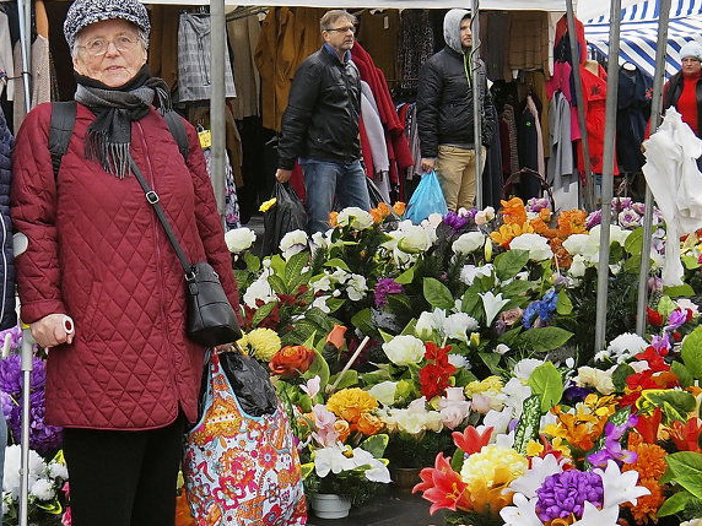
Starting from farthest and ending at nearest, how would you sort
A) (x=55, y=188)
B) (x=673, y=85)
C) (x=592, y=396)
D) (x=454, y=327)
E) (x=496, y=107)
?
(x=496, y=107), (x=673, y=85), (x=454, y=327), (x=592, y=396), (x=55, y=188)

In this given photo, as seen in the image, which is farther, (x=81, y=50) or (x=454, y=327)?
(x=454, y=327)

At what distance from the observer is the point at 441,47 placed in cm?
1216

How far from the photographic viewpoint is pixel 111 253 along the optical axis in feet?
11.5

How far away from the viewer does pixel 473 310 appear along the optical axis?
5466mm

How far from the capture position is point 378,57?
1205 cm

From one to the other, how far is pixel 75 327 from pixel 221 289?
41 centimetres

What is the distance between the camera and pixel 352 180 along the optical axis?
27.9 ft

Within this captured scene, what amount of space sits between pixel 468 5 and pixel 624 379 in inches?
205

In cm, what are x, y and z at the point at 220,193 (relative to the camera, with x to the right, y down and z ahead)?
(-46, -25, 477)

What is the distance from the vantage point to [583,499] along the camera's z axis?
3616 millimetres

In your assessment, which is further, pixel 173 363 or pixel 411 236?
pixel 411 236

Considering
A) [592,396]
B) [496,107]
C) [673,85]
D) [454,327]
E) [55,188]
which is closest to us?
[55,188]

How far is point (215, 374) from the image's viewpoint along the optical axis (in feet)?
12.6

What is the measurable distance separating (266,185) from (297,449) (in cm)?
808

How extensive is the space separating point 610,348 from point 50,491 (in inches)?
81.5

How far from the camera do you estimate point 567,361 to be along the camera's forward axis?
5.28m

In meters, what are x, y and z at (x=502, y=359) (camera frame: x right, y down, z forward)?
(0.59, 0.38, 5.34)

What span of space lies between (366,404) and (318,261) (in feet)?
5.50

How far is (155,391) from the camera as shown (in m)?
3.52

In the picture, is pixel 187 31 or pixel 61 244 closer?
pixel 61 244

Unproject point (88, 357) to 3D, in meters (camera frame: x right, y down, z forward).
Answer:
(-0.68, 0.25, 3.51)

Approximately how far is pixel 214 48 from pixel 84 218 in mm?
1455
